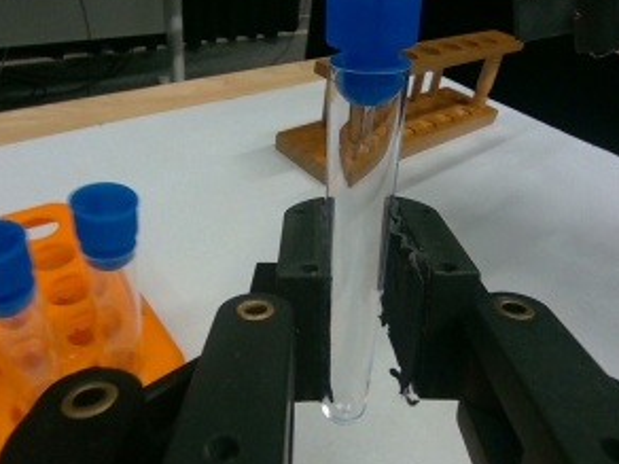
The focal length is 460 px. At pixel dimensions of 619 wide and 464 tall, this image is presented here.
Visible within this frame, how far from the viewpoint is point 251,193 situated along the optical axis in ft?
1.078

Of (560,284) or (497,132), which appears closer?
(560,284)

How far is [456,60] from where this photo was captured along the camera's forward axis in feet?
1.210

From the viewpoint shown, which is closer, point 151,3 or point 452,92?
point 452,92

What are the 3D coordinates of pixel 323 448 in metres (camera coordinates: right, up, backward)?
(0.006, -0.090, -0.194)

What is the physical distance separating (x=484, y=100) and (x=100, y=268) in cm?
44.5

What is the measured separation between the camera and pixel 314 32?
150.0 cm

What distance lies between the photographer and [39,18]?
1435 millimetres

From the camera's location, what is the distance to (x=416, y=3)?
6.0 cm

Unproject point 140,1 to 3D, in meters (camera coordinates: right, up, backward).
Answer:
(-0.590, 0.810, -1.594)

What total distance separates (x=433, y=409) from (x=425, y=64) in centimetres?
24.7

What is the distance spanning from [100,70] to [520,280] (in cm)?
202.9

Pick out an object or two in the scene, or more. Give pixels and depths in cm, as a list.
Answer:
- blue cap (374, 20): 5.9 cm

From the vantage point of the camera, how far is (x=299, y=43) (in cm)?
253.9

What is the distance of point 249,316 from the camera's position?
71 mm

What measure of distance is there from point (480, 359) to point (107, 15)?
181.5 centimetres

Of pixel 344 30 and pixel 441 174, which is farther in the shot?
pixel 441 174

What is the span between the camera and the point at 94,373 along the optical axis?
63 mm
